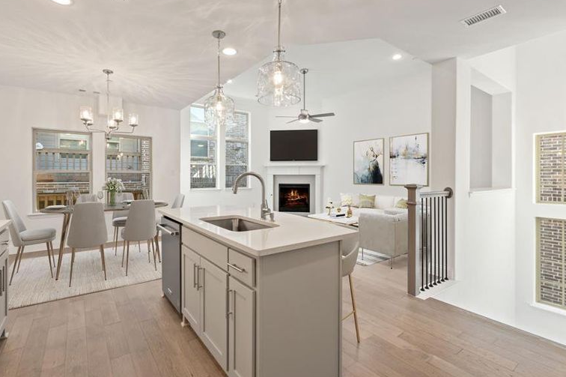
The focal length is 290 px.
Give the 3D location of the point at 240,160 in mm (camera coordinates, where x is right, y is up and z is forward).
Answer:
(-1144, 765, 7631)

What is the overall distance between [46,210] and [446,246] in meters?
5.05

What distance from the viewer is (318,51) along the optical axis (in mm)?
4554

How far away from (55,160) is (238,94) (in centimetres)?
412

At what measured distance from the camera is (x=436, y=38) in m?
3.09

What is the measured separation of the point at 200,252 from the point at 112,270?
8.05 ft

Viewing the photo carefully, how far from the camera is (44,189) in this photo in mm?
4666

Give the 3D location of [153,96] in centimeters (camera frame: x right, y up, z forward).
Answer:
(-225, 160, 484)

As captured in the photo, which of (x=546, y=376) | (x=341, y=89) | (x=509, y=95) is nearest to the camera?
(x=546, y=376)

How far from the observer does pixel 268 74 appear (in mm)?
2357

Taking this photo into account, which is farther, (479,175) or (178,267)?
(479,175)

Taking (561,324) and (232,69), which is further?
(561,324)

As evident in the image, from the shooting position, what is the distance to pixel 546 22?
9.30 ft

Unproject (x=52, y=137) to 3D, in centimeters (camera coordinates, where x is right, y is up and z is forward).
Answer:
(-397, 88, 470)

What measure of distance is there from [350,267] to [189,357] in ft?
4.20

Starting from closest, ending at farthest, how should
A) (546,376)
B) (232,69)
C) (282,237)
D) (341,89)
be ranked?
(282,237) < (546,376) < (232,69) < (341,89)

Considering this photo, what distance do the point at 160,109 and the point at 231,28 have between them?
3.58 metres

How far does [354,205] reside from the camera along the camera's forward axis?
22.1 feet

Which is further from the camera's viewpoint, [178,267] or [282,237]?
[178,267]

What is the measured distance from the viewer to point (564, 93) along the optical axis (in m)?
5.01

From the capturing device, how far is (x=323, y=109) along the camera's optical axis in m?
8.13

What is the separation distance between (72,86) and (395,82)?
20.2 feet

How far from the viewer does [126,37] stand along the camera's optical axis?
2.72 meters
